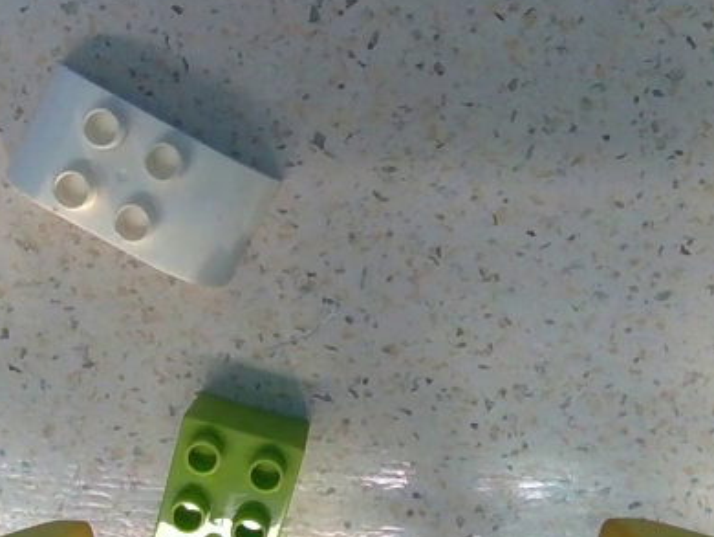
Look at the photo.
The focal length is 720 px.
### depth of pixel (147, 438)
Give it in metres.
0.196 m.

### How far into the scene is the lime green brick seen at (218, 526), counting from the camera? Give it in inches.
7.0 in.

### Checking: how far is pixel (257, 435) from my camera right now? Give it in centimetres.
17.6 cm.

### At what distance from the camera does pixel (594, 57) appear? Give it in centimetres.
18.2 cm.

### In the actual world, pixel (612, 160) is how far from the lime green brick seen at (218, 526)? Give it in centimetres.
13.7 cm.

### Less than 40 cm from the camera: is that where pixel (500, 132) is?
Yes.

